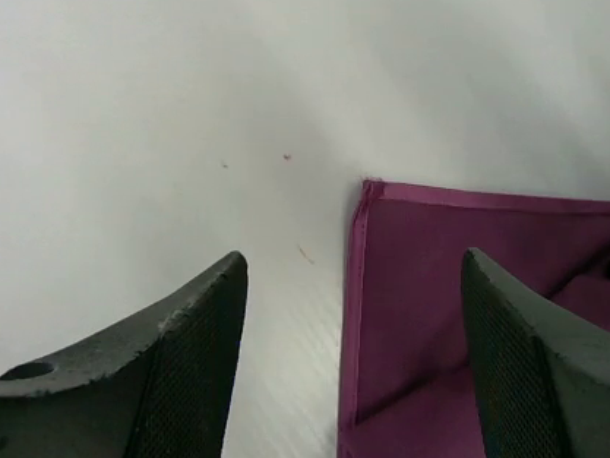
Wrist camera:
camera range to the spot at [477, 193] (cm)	29.0
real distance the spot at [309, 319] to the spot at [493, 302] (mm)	153
